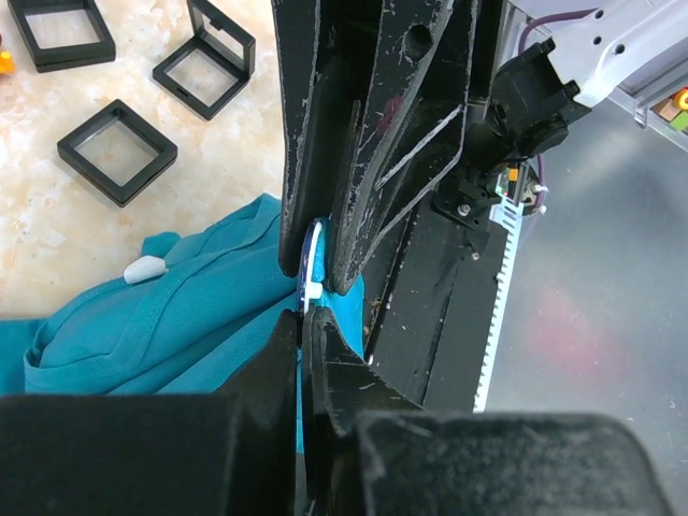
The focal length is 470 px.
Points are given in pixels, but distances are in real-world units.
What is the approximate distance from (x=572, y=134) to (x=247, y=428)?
0.732 meters

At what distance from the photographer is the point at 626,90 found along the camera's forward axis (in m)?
0.767

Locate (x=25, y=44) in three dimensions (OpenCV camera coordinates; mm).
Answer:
(-283, -190, 388)

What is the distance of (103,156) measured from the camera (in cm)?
38.8

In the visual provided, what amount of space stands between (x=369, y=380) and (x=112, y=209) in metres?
0.356

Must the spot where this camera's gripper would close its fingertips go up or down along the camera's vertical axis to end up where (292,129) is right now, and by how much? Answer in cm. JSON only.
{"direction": "up", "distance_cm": 6.1}

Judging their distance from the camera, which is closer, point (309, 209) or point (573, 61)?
point (309, 209)

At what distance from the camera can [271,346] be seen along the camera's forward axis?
10.9cm

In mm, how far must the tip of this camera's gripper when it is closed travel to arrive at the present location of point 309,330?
26

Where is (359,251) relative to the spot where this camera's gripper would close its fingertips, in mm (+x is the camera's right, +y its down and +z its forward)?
(17, -22, 10)

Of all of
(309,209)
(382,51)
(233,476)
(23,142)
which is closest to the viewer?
(233,476)

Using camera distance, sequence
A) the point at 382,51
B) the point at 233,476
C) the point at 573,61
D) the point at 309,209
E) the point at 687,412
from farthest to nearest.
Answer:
the point at 687,412, the point at 573,61, the point at 309,209, the point at 382,51, the point at 233,476

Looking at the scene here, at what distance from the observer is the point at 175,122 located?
16.84 inches

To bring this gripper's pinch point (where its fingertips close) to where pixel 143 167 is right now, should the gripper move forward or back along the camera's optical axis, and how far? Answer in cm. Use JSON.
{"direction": "forward", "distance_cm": 25.1}

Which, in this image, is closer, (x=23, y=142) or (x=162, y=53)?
(x=23, y=142)

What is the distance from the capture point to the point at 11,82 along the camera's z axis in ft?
1.230

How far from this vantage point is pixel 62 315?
12.18 inches

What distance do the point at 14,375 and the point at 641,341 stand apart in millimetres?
651

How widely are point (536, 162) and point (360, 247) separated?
52.7cm

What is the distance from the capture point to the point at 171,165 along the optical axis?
41.0cm

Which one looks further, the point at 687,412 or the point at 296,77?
the point at 687,412

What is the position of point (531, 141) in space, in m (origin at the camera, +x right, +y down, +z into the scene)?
(0.180, -0.113, 0.462)

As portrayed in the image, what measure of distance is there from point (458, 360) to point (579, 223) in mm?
280

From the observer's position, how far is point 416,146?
160mm

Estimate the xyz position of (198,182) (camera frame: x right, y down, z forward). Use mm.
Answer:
(-134, -70, 418)

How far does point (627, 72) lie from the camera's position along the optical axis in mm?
410

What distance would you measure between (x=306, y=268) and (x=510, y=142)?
399 mm
